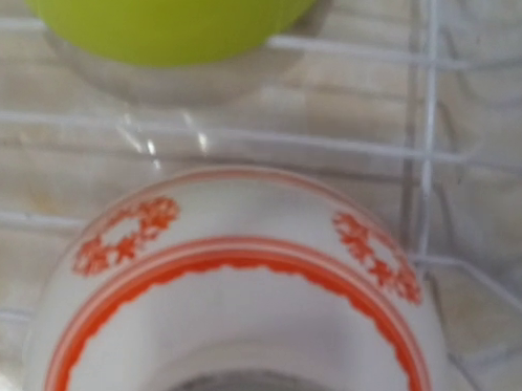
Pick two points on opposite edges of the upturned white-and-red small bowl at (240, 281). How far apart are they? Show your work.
Actual size ~ 9.0 cm
Opposite edges: (38, 307), (434, 307)
Size in pixels = 434 - 38 = 396 px
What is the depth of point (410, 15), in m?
0.19
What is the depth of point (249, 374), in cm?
8.3
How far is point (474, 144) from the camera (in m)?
0.18
